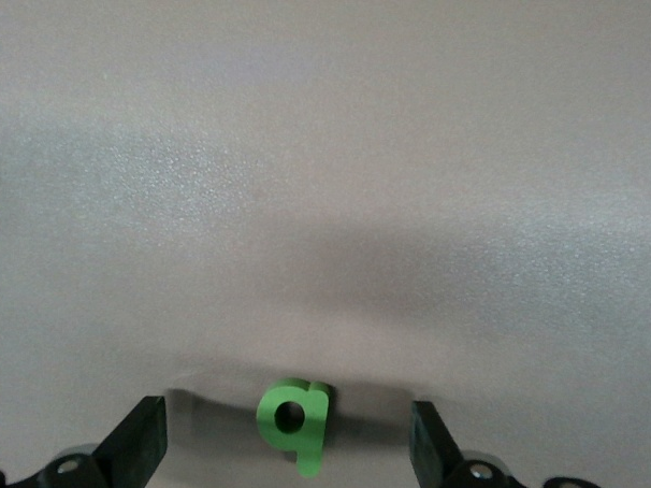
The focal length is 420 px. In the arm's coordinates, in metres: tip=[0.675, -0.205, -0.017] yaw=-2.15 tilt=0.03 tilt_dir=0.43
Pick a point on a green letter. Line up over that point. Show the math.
Green letter: at (295, 414)
Spot straight below the gripper: (288, 420)
Offset right in the image: about 0.004 m
Offset up in the image: about 0.009 m
Image right, in the arm's axes = (cos(yaw), sin(yaw)) = (cos(-2.15), sin(-2.15)) = (-0.547, -0.837)
Image up, in the arm's axes = (-sin(yaw), cos(yaw)) = (0.837, -0.547)
Move = offset right * image right + offset up * image up = 0.004 * (-0.547, -0.837) + 0.009 * (0.837, -0.547) = (0.005, -0.008) m
New position = tip + move = (0.675, -0.205) + (0.005, -0.008) = (0.680, -0.213) m
Distance to move = sqrt(0.005^2 + (-0.008)^2) = 0.009 m
Already lined up (within 0.02 m)? 0.009 < 0.02, so yes
